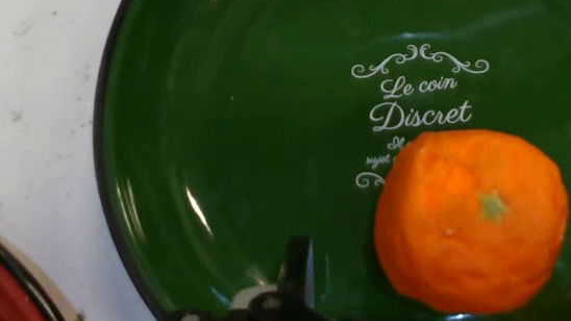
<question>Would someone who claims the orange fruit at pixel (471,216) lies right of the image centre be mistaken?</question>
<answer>no</answer>
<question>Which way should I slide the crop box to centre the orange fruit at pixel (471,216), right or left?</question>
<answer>right</answer>
